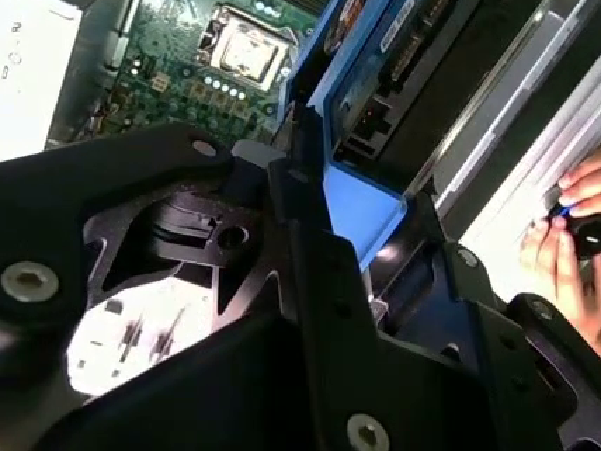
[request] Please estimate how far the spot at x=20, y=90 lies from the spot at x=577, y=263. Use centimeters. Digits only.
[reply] 49.5
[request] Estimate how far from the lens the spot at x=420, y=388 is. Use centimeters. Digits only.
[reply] 8.4
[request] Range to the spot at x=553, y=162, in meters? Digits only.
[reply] 0.533
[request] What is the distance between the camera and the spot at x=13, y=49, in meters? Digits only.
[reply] 0.304
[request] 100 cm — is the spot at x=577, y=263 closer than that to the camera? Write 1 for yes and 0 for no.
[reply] 1
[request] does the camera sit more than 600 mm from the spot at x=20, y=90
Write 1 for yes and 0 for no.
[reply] 0
